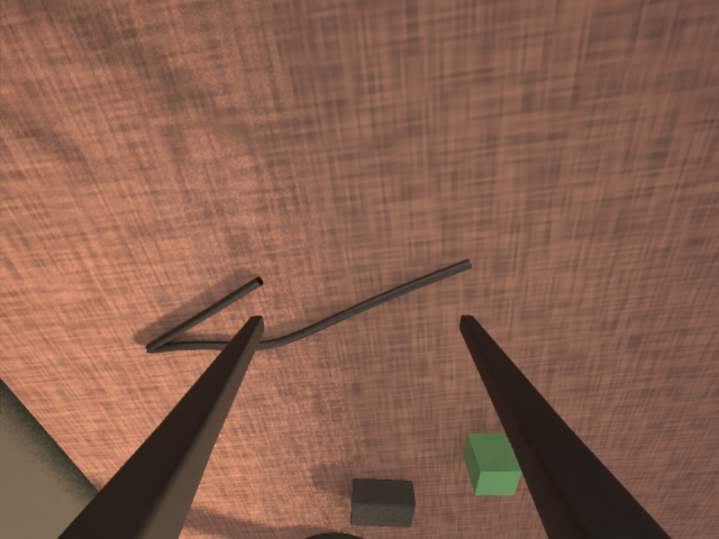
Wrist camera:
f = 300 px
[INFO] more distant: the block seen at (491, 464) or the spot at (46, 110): the block seen at (491, 464)
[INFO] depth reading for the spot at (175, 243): 0.178m
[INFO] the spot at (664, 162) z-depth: 0.156m
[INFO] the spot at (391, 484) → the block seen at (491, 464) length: 0.097m
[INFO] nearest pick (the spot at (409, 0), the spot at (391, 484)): the spot at (409, 0)
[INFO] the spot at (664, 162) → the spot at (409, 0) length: 0.151m
